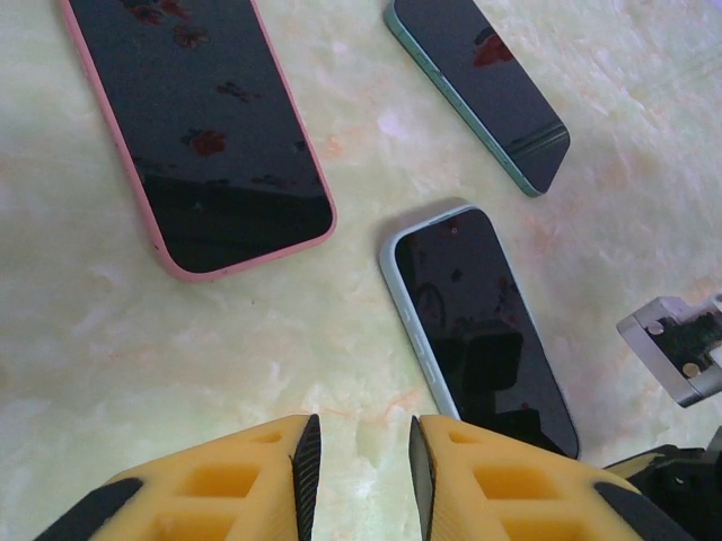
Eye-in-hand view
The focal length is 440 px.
Suppose the pink-rimmed phone at 204,135 was accidentally set down in the teal-rimmed phone at 480,85's spot. To return it, should it go left or right in this view?

left

If the image is cropped to the columns between its right edge and the teal-rimmed phone at 480,85's center, is the pink-rimmed phone at 204,135's center inside the crop?

no

Would the pink-rimmed phone at 204,135 need a longer hook than the teal-rimmed phone at 480,85 to pull it in to the camera?

no

